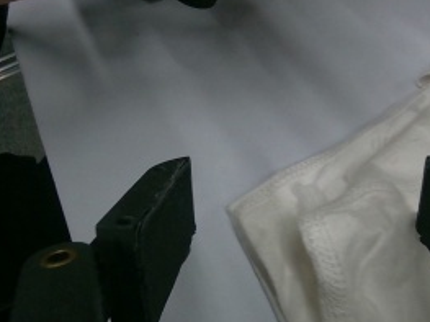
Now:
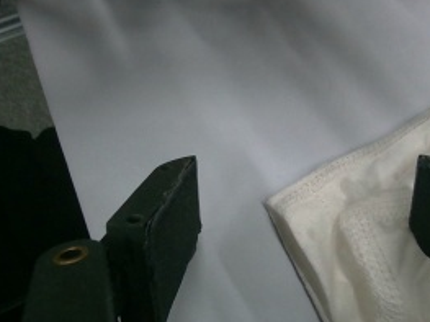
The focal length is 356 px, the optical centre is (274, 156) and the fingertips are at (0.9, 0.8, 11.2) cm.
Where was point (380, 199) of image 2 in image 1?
[328, 200]
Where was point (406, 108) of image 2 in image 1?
[362, 116]
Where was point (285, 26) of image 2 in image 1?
[254, 47]
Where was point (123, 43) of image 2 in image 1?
[105, 69]
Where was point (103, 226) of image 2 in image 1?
[92, 229]
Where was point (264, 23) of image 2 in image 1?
[234, 45]
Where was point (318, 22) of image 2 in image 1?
[284, 40]
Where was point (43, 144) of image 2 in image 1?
[41, 168]
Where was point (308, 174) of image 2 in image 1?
[264, 180]
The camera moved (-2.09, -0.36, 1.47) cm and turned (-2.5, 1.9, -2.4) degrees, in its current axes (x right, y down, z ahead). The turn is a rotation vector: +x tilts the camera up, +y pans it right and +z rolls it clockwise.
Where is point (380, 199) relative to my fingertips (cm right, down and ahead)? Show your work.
Same point in image 1: (328, 200)
Lens distortion: small
Corrected for the turn = (328, 200) rotated by (2.5, -1.9, 2.4) degrees = (314, 186)
Parallax in x = 314 - 380 = -66 px
Pixels from centre = 314 - 274 = 40 px
Depth = (focal length * move right - pixels from centre * move ahead) / parallax = (356 * (-2.09) - 40 * 1.47) / (-66) = (-744.04 - 58.8) / (-66) = -802.84 / (-66) = 12.2 cm
Right of the camera = (x - centre x) * depth / focal length = (380 - 274) * 12.2 / 356 = 3.6 cm
Down from the camera = (y - centre y) * depth / focal length = (199 - 156) * 12.2 / 356 = 1.5 cm
From the fingertips = (right, down, depth) - fingertips = (3.6, 1.5, 12.2) - (0.9, 0.8, 11.2) = (2.7, 0.7, 1.0) cm
Is that point where the fingertips would close? maybe
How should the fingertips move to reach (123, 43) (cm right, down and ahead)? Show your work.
Same point in image 1: (105, 69)
Lens distortion: small
Corrected for the turn = (105, 69) rotated by (2.5, -1.9, 2.4) degrees = (92, 43)
Parallax in x = 92 - 123 = -31 px
Pixels from centre = 92 - 274 = -182 px
Depth = (focal length * move right - pixels from centre * move ahead) / parallax = (356 * (-2.09) - (-182) * 1.47) / (-31) = (-744.04 - (-267.54)) / (-31) = -476.5 / (-31) = 15.4 cm
Right of the camera = (x - centre x) * depth / focal length = (123 - 274) * 15.4 / 356 = -6.5 cm
Down from the camera = (y - centre y) * depth / focal length = (43 - 156) * 15.4 / 356 = -4.9 cm
From the fingertips = (right, down, depth) - fingertips = (-6.5, -4.9, 15.4) - (0.9, 0.8, 11.2) = (-7.4, -5.7, 4.2) cm
Is that point where the fingertips would close? no
